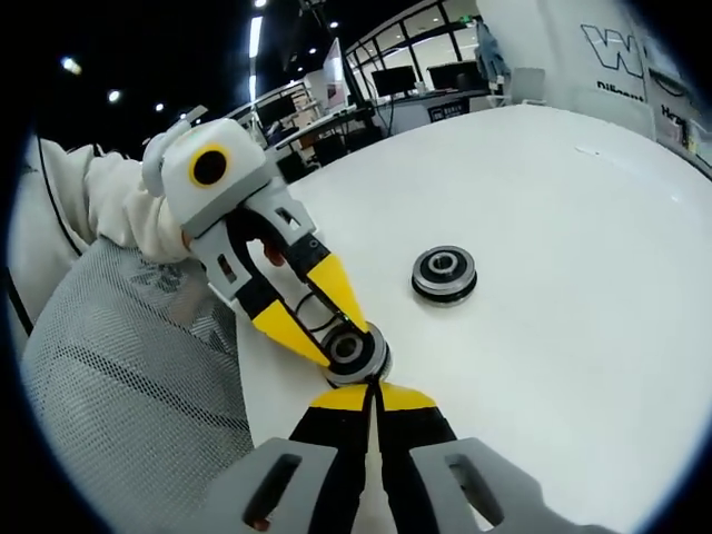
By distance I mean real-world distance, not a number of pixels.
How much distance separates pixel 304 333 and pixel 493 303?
0.113m

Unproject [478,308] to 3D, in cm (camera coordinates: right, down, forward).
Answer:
(6.8, 2.1, 13.3)

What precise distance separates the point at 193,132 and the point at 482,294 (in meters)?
0.213

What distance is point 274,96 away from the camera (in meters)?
3.643

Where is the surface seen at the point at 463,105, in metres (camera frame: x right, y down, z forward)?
(0.886, -1.575, 1.648)

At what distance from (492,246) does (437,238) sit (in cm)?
4.8

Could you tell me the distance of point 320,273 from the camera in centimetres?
12.8

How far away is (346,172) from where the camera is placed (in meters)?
0.419

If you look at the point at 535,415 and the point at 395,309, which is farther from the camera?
the point at 395,309

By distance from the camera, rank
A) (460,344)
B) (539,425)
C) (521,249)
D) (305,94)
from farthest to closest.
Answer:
(305,94), (521,249), (460,344), (539,425)

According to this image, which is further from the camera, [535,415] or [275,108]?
[275,108]

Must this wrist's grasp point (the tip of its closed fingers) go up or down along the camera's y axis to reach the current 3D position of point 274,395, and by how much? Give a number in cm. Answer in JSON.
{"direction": "down", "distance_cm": 2.1}

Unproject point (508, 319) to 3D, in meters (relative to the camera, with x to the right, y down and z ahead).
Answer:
(0.083, 0.027, 0.119)

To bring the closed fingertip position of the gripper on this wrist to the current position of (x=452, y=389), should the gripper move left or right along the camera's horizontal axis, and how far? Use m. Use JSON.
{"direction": "right", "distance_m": 0.039}

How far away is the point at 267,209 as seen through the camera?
14.5cm

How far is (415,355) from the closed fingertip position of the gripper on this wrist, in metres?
0.028

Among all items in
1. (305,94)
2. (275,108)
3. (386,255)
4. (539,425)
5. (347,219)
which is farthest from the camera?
(305,94)

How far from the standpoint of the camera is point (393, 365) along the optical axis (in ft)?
0.418

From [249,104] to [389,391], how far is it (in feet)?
18.730

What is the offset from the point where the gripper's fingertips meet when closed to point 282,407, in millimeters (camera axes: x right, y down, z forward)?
(-60, 25, 2)

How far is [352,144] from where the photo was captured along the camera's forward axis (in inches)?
102.07

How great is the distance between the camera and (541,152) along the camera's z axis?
0.260 m

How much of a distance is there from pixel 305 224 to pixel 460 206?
15.7 centimetres

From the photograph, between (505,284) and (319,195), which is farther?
(319,195)

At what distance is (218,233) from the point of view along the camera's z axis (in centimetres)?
13.6

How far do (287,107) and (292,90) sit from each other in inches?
64.23

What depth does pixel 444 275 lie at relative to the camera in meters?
0.137
